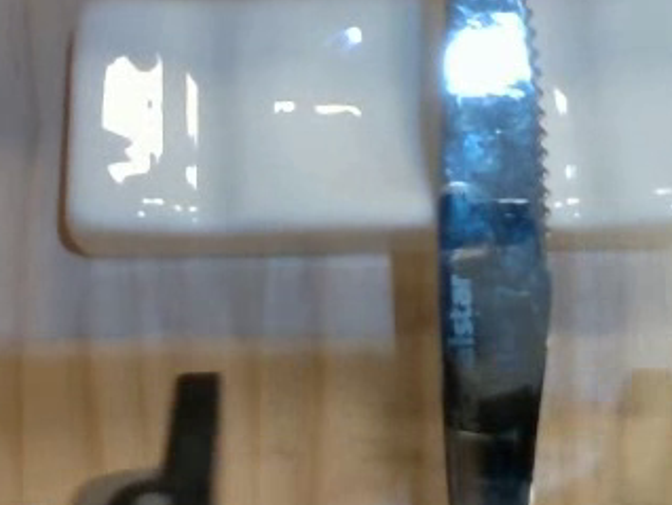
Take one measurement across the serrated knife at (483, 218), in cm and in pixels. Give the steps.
True size: about 1.7 cm
Edges: (438, 220), (544, 216)
Size in the image = sqrt((544 - 438)^2 + (220 - 216)^2) = 106 px
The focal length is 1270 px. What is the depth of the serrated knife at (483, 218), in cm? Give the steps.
Depth = focal length * true size / size in the image = 1270 * 1.7 / 106 = 20.4 cm
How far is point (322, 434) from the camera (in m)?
0.222
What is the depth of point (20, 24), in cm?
23.5
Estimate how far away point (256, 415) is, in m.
0.223
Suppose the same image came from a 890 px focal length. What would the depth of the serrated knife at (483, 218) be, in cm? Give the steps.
Depth = focal length * true size / size in the image = 890 * 1.7 / 106 = 14.3 cm
